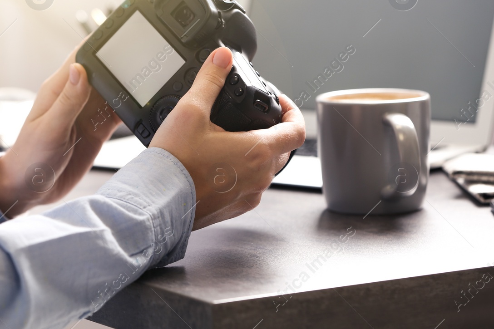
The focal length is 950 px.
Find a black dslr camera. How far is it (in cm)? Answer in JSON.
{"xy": [176, 56], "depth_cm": 72.2}
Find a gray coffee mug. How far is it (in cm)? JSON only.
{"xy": [374, 149], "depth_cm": 76.1}
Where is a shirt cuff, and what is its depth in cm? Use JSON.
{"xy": [158, 200], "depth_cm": 65.1}
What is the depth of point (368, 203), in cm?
75.8
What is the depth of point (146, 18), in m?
0.728
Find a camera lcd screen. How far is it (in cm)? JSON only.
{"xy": [140, 58], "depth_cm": 73.1}
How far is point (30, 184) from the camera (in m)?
0.832
